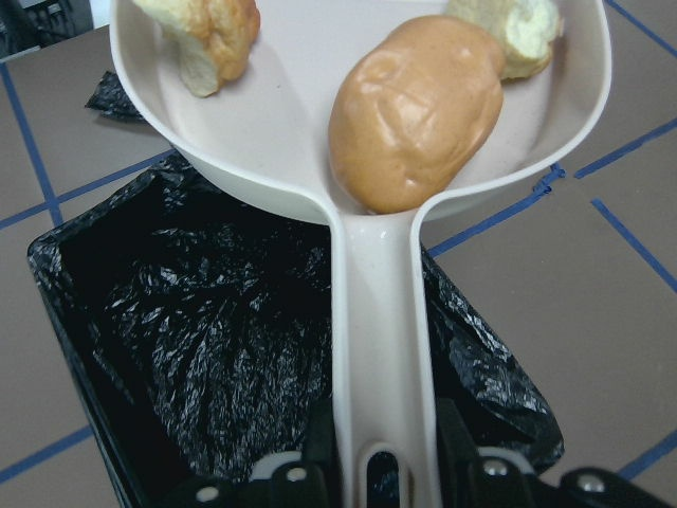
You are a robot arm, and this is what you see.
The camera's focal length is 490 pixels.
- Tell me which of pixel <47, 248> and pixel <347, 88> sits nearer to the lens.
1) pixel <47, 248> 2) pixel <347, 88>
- 2) pixel <347, 88>
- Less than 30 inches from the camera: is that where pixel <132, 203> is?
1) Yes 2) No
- 1) Yes
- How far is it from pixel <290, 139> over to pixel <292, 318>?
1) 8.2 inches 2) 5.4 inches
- 1) 8.2 inches
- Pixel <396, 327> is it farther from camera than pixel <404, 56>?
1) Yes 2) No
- 2) No
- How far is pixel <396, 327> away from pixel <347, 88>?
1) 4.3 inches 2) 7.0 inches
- 1) 4.3 inches
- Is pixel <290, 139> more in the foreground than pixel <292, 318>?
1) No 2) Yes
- 2) Yes
